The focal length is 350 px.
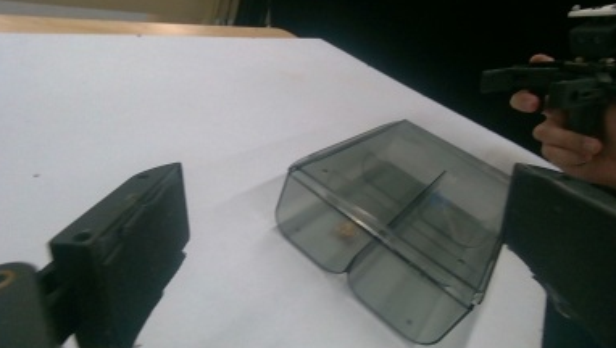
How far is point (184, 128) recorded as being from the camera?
0.299 meters

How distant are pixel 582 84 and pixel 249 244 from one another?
1.137 ft

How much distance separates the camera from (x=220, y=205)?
0.238m

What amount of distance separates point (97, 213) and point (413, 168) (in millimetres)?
327

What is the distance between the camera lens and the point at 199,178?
0.253 metres

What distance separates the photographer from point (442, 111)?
1.953ft

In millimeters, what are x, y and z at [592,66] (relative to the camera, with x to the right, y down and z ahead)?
(284, -107, 346)

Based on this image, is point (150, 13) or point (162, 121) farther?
point (150, 13)

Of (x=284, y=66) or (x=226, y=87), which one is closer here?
(x=226, y=87)

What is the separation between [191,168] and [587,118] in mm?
397

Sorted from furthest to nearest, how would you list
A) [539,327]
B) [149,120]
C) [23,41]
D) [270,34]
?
[270,34]
[23,41]
[149,120]
[539,327]

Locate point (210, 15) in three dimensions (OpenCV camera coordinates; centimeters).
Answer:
(-49.5, -80.6, 176.5)

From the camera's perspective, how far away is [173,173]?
0.080m

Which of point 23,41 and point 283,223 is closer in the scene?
point 283,223

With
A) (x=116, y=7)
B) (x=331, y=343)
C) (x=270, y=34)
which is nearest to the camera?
(x=331, y=343)

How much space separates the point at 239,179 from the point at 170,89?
14.6cm

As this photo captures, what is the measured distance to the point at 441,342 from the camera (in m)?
0.205

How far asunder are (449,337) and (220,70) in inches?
14.41

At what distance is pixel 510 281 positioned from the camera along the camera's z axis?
276 millimetres

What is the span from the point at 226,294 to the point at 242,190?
0.293 feet

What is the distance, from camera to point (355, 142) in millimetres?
279

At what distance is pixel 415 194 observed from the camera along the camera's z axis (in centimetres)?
33.2

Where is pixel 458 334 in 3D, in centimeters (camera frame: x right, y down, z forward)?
(9.3, 9.9, 21.5)
